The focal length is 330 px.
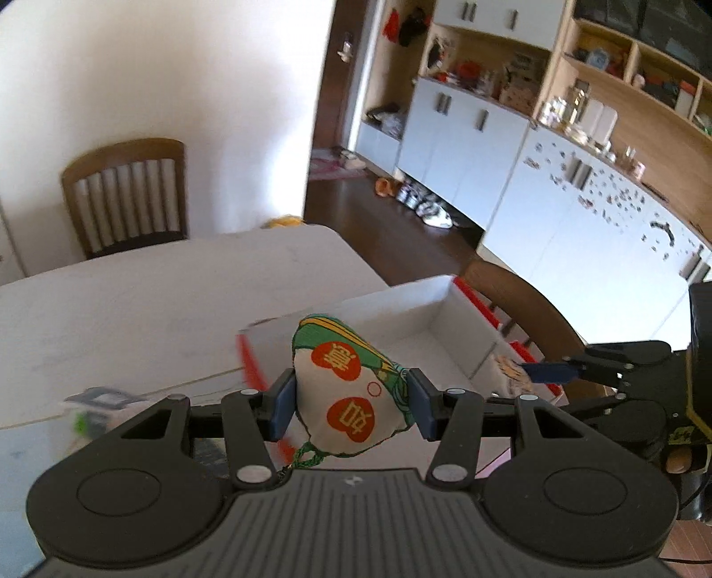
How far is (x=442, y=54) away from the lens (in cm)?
198.2

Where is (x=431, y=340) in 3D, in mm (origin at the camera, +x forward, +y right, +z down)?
(479, 114, 67)

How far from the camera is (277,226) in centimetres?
141.1

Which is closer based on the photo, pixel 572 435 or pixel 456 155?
pixel 572 435

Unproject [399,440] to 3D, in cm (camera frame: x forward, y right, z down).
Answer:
(35.4, 5.3, 16.7)

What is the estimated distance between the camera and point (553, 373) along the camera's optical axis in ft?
0.767

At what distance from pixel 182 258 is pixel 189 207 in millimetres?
794

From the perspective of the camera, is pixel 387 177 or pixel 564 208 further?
pixel 387 177

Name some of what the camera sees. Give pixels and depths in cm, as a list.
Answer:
- stuffed pouch (349, 391): 13.6 cm
- blurred green-and-white packet (96, 407): 24.2 cm
- table (134, 303): 42.4 cm

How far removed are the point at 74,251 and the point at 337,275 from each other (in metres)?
1.129

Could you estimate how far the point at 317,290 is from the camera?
0.520m

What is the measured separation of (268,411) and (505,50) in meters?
2.649

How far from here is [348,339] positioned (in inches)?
6.12

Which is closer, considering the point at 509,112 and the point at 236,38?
the point at 236,38

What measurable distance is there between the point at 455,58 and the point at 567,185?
144.0cm

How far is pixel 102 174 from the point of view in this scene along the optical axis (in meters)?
0.822

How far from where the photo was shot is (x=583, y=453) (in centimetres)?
5.5

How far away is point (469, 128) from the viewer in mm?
1895
